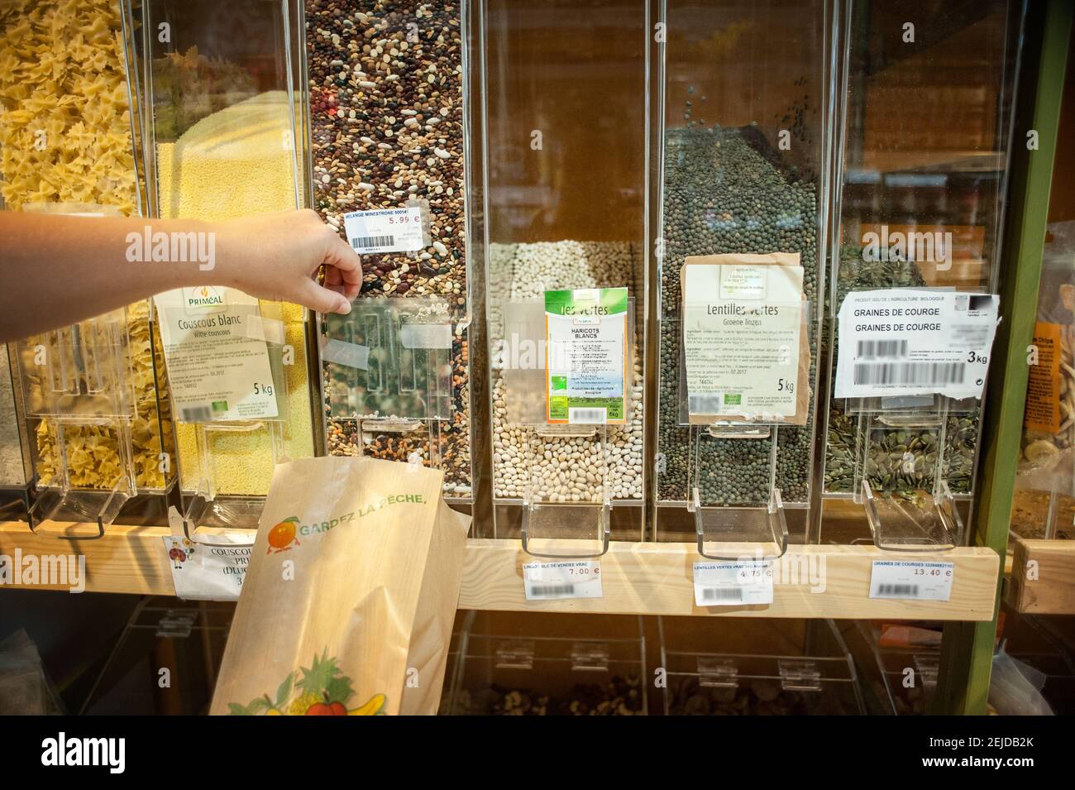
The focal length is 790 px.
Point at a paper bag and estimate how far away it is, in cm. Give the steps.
Location: (346, 592)
Endpoints: (289, 713), (408, 463)
Size in the image = √((408 − 289)² + (713 − 463)²) = 277 px
Real size ≈ 22.5 cm
Depth = focal length × real size ÷ size in the image = 790 × 22.5 ÷ 277 = 64.2 cm
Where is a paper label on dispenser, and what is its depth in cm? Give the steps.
Location: (914, 342)
Endpoints: (839, 351), (995, 333)
Size in the image = √((995 − 839)² + (351 − 333)²) = 157 px
Real size ≈ 13.7 cm
Depth = focal length × real size ÷ size in the image = 790 × 13.7 ÷ 157 = 68.9 cm
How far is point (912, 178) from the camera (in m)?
0.70
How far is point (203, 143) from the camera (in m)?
0.72
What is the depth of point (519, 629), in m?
0.98
